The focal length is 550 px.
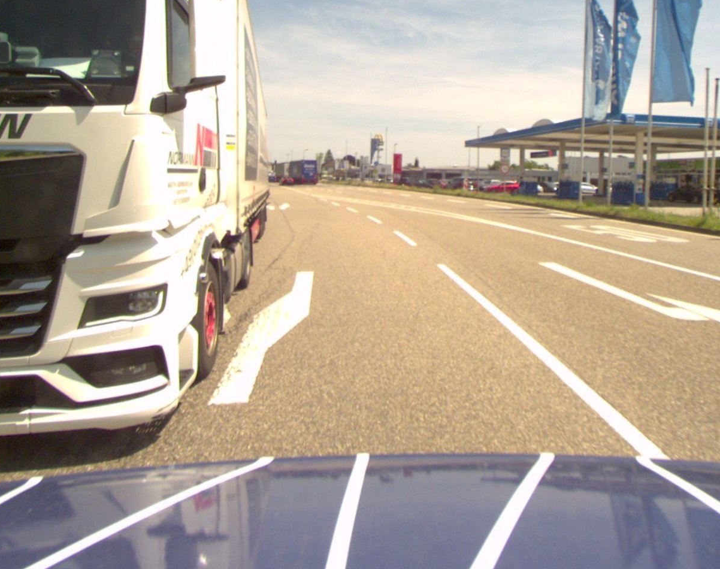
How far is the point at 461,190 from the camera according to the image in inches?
1517

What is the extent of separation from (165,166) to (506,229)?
14099mm

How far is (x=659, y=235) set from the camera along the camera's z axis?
14.7 meters

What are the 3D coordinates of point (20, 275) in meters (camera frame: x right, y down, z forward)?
(-1.79, -0.06, 2.93)

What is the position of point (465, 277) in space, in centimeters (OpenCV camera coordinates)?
(173, -14, 901)

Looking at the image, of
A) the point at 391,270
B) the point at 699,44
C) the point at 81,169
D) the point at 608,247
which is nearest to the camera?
the point at 81,169

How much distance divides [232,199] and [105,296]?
2.85 m

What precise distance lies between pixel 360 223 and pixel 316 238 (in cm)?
405

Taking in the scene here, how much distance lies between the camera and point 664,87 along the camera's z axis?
1777 centimetres

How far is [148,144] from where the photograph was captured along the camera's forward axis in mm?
3021

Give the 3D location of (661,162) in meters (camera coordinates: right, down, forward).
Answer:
(31.96, -12.78, 55.94)

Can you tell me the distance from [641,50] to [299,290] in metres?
18.4

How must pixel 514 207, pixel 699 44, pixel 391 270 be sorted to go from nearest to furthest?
pixel 391 270
pixel 699 44
pixel 514 207

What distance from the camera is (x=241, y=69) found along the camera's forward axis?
5.67 meters

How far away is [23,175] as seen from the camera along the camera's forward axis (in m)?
2.86

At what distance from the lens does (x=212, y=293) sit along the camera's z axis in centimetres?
500

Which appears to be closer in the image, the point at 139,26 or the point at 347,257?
the point at 139,26

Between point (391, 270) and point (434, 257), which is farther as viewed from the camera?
point (434, 257)

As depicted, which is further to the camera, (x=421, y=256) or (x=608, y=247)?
(x=608, y=247)

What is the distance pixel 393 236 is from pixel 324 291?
695 cm

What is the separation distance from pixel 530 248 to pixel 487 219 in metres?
7.66

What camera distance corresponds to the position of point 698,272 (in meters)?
9.08

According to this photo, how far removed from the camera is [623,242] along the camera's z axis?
1296cm
